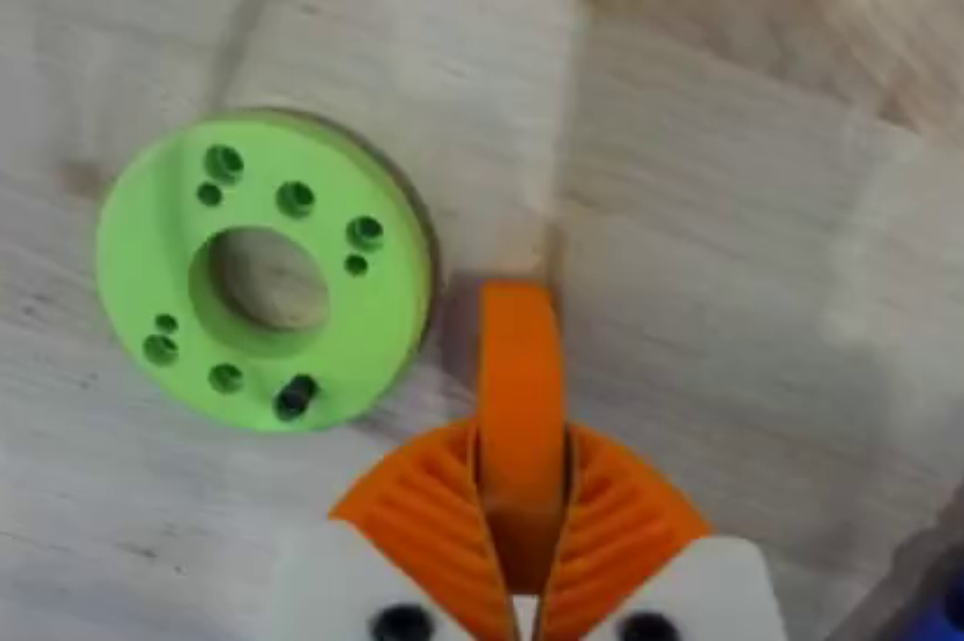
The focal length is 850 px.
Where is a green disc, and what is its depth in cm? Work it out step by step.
Pixel: (259, 170)
Edges: (149, 151), (387, 389)
Apparent size = sqrt((387 - 149)^2 + (389 - 151)^2) = 337 px
True size: about 8.4 cm
Depth = focal length * true size / apparent size = 850 * 8.4 / 337 = 21.2 cm
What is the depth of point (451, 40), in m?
0.213
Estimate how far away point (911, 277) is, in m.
0.237
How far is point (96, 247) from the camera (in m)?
0.221
